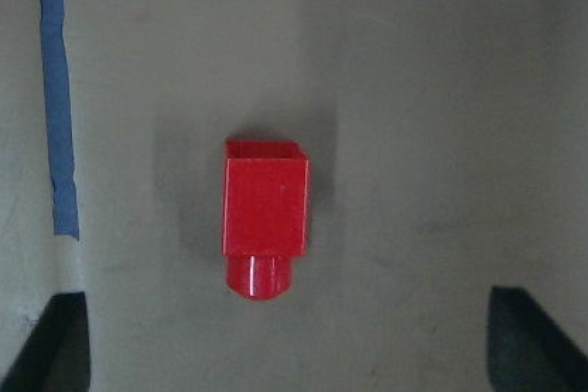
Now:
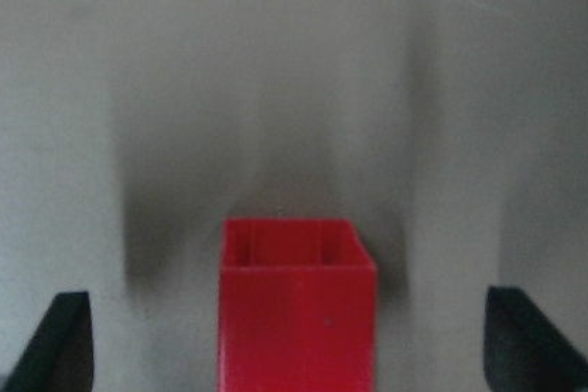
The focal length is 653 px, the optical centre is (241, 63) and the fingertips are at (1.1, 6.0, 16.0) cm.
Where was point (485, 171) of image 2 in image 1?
[377, 114]
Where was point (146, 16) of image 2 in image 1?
[181, 20]
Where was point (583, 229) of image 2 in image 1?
[434, 148]
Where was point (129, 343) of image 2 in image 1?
[165, 213]
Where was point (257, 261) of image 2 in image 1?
[245, 156]
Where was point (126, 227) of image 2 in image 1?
[166, 144]
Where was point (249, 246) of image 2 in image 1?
[239, 155]
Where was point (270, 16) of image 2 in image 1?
[255, 22]
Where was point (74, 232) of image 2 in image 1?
[135, 145]
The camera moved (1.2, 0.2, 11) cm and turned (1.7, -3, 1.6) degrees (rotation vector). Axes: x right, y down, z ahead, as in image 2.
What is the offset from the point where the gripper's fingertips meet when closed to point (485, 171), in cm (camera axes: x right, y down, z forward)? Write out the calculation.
In image 1: (377, 114)
Lens distortion: small
Corrected for the turn = (377, 114) rotated by (-1.7, 3, -1.6) degrees = (415, 130)
Shift in x = 415 - 485 = -70 px
Pixels from centre = 415 - 241 = 174 px
Depth = (focal length * move right - pixels from centre * move ahead) / shift = (653 * 1.2 - 174 * 11) / (-70) = (783.6 - 1914) / (-70) = -1130.4 / (-70) = 16.1 cm
Right of the camera = (x - centre x) * depth / focal length = (485 - 241) * 16.1 / 653 = 6.0 cm
Down from the camera = (y - centre y) * depth / focal length = (171 - 63) * 16.1 / 653 = 2.7 cm
Offset = (right, down, depth) - fingertips = (6.0, 2.7, 16.1) - (1.1, 6.0, 16.0) = (4.9, -3.3, 0.1) cm
Between the fingers? no
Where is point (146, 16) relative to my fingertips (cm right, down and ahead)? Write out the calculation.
In image 1: (181, 20)
Lens distortion: small
Corrected for the turn = (181, 20) rotated by (-1.7, 3, -1.6) degrees = (215, 41)
Shift in x = 215 - 146 = 69 px
Pixels from centre = 215 - 241 = -26 px
Depth = (focal length * move right - pixels from centre * move ahead) / shift = (653 * 1.2 - (-26) * 11) / 69 = (783.6 - (-286)) / 69 = 1069.6 / 69 = 15.5 cm
Right of the camera = (x - centre x) * depth / focal length = (146 - 241) * 15.5 / 653 = -2.3 cm
Down from the camera = (y - centre y) * depth / focal length = (16 - 63) * 15.5 / 653 = -1.1 cm
Offset = (right, down, depth) - fingertips = (-2.3, -1.1, 15.5) - (1.1, 6.0, 16.0) = (-3.4, -7.1, -0.5) cm
Between the fingers? no
